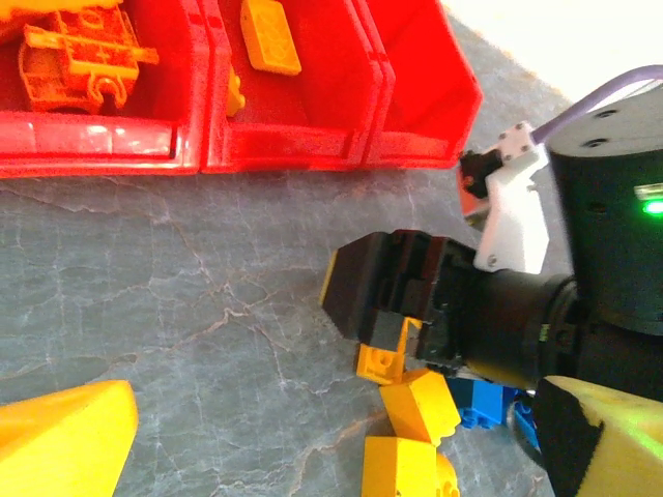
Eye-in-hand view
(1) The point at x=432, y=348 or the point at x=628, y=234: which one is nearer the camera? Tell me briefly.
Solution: Going with the point at x=628, y=234.
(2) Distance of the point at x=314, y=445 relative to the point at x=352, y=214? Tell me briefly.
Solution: 169 mm
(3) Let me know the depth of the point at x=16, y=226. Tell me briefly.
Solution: Around 197 mm.
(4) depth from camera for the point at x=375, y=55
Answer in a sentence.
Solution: I'd say 274 mm.
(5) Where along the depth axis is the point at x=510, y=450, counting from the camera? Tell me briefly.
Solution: Depth: 330 mm.
